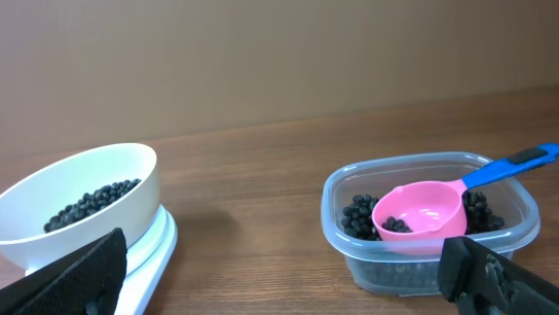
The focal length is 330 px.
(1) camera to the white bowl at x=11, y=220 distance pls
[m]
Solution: approx. 0.339 m
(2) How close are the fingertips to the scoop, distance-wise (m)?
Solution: approx. 0.229 m
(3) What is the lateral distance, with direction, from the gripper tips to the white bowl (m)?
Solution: left by 0.285 m
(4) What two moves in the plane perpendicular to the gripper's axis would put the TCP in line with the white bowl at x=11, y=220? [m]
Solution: left by 0.285 m, down by 0.155 m
